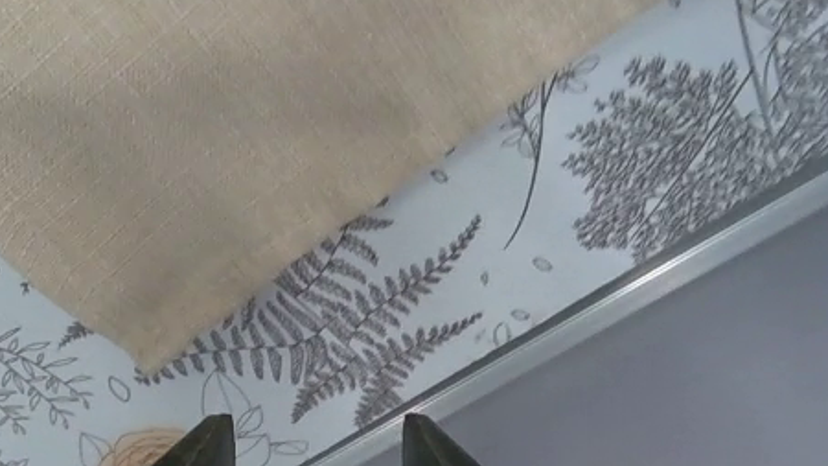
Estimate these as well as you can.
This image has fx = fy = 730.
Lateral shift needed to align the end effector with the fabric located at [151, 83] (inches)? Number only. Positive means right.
-1.4
